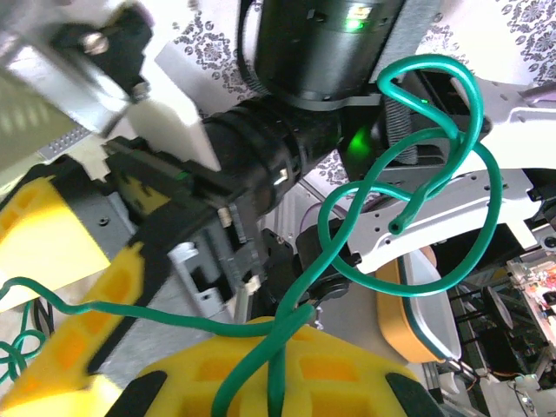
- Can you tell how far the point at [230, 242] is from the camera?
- 0.129 meters
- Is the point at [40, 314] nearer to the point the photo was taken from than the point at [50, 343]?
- No
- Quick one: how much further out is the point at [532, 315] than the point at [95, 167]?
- 2.620 meters
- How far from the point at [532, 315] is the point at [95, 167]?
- 3.756 meters
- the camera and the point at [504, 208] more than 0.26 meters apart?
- Yes
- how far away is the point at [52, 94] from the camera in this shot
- 0.097 meters
